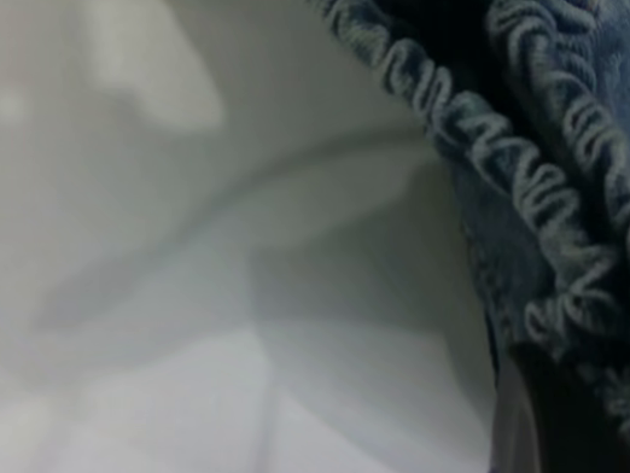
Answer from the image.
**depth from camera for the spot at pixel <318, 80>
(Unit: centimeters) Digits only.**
19.0

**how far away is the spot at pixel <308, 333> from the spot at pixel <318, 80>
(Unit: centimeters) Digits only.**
6.9

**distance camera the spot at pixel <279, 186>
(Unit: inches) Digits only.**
7.6

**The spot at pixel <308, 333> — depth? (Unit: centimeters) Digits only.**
20.6

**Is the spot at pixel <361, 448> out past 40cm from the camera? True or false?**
false

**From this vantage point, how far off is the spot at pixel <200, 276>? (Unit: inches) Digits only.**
7.5

